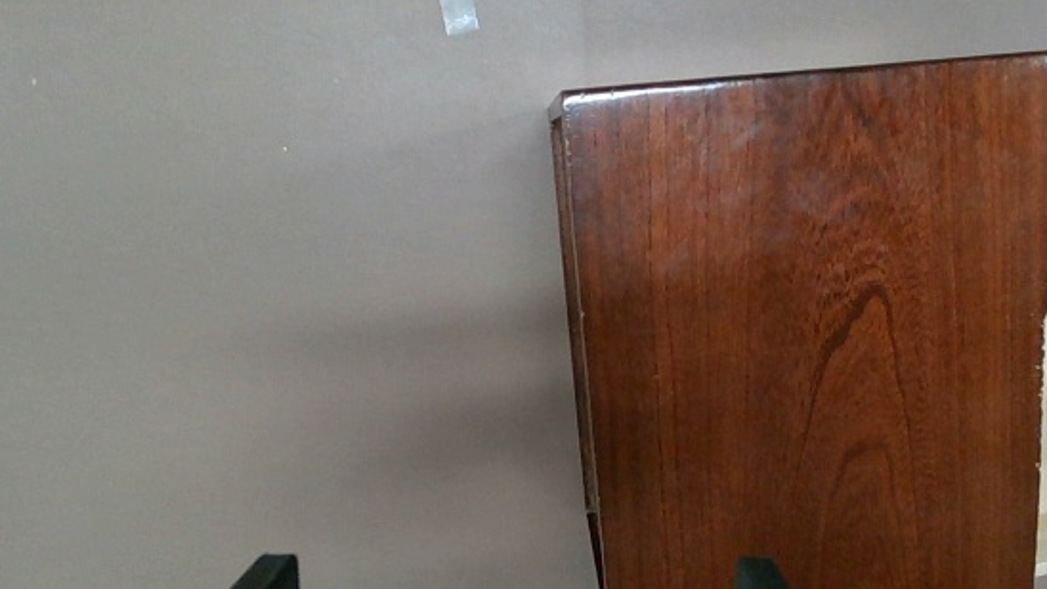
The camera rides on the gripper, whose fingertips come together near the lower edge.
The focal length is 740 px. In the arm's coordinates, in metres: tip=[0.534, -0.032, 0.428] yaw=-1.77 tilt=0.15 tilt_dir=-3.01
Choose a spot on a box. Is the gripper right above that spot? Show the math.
Box: pixel (818, 345)
Going straight down, the gripper lands at: (524, 249)
Error right in the image ≈ 0.158 m
Error up in the image ≈ -0.022 m
Image right, in the arm's axes = (cos(yaw), sin(yaw)) = (cos(-1.77), sin(-1.77)) = (-0.198, -0.980)
Image up, in the arm's axes = (-sin(yaw), cos(yaw)) = (0.980, -0.198)
Move = error right * image right + error up * image up = 0.158 * (-0.198, -0.980) + (-0.022) * (0.980, -0.198) = (-0.053, -0.150) m
Goal = tip + move = (0.534, -0.032) + (-0.053, -0.150) = (0.481, -0.182) m
Length of the move = sqrt((-0.053)^2 + (-0.150)^2) = 0.159 m
Lined up (within 0.02 m)? 0.159 >= 0.02, so no
